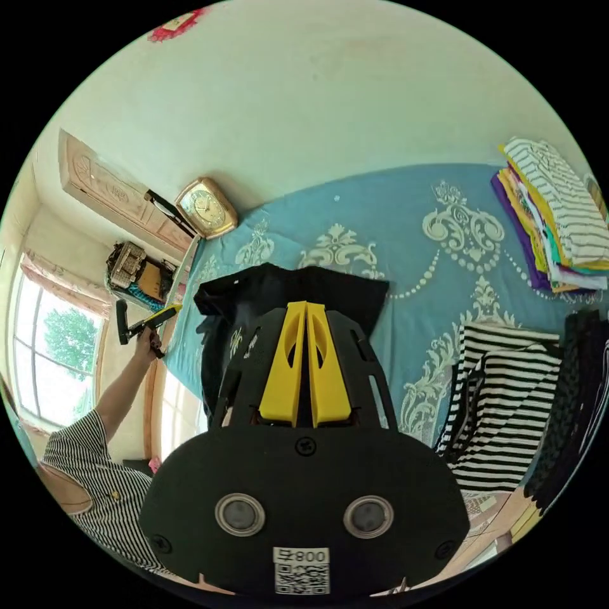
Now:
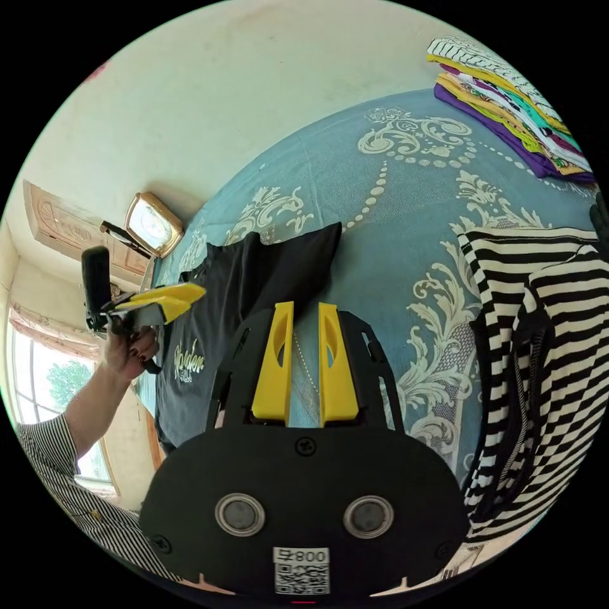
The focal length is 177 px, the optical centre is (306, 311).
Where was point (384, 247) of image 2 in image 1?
[423, 316]
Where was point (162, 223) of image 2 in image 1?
[217, 209]
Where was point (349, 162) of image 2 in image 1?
[413, 237]
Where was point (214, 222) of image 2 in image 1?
[282, 233]
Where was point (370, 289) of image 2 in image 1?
[410, 337]
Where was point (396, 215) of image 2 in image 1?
[434, 297]
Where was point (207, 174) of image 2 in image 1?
[276, 180]
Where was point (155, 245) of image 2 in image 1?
[202, 226]
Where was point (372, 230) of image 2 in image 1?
[419, 303]
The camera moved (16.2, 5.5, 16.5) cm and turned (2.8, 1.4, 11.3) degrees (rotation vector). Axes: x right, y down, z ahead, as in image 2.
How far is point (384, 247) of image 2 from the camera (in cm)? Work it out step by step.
Match in image 1: (423, 316)
Lens distortion: too large to triangulate
Estimated depth: about 19.6 cm
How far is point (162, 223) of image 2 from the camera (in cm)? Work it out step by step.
Match in image 1: (217, 209)
Lens distortion: too large to triangulate
Estimated depth: about 72.8 cm
